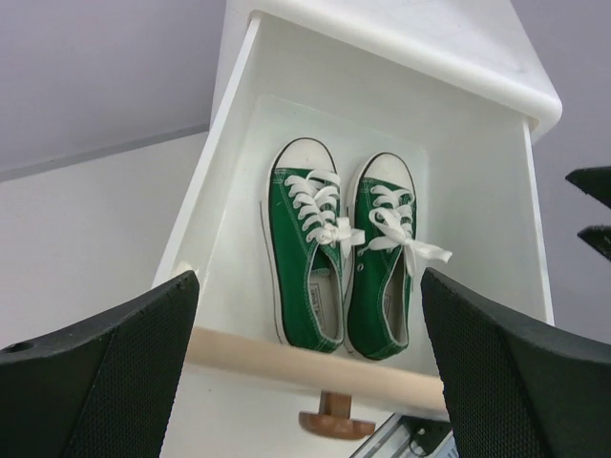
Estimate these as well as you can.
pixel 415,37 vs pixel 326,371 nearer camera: pixel 326,371
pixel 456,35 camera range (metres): 0.390
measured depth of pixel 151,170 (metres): 0.763
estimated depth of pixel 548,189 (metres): 0.712
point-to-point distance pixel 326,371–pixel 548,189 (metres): 0.688
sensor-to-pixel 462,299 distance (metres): 0.109
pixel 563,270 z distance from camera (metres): 0.778
